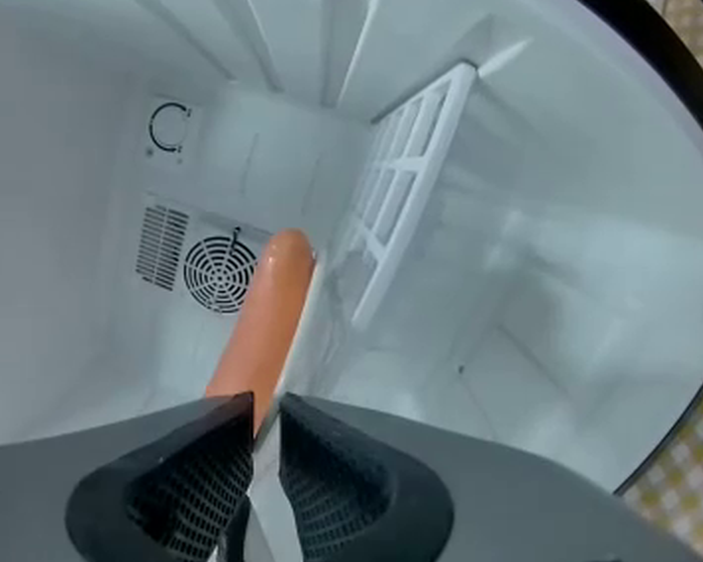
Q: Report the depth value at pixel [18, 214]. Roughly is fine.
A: Estimated at 12 centimeters.
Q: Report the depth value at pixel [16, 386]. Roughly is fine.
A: Estimated at 15 centimeters.
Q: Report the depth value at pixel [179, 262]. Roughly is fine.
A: Estimated at 26 centimeters.
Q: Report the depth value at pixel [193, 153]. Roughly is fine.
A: Estimated at 23 centimeters.
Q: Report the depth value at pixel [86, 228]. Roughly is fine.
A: Estimated at 21 centimeters.
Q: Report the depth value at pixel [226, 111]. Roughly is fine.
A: Estimated at 22 centimeters.
